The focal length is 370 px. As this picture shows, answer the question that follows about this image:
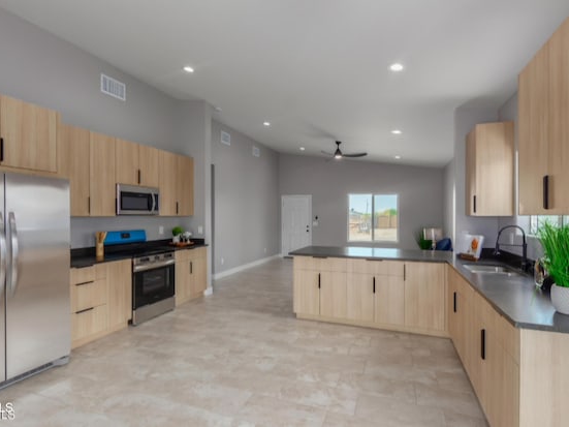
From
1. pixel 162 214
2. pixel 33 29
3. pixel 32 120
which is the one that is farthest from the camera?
pixel 162 214

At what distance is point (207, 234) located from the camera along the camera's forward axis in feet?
20.7

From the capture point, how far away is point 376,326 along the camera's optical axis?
14.8 ft

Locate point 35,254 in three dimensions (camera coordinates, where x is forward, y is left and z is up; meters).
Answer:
(3.14, 2.15, -0.36)

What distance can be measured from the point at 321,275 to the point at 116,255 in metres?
2.55

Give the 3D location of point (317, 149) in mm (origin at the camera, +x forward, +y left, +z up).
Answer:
(9599, -842, 1643)

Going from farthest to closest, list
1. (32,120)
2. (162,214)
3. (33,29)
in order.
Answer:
(162,214) > (33,29) > (32,120)

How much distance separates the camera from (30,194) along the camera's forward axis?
122 inches

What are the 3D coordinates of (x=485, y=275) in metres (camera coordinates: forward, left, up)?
(3.27, -1.73, -0.54)

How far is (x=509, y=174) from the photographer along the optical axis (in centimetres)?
399

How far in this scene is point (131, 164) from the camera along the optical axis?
488cm

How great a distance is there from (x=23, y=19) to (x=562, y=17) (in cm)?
483

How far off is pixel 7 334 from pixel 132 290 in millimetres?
1638

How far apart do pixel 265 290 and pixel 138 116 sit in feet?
11.7

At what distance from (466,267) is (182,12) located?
12.0 feet

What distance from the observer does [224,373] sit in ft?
10.8

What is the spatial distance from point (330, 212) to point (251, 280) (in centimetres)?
427

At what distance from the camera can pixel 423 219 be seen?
1042 centimetres

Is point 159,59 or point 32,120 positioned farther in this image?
point 159,59

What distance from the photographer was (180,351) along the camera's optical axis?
3.78m

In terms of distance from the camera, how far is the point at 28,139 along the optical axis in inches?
129

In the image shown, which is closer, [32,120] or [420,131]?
[32,120]
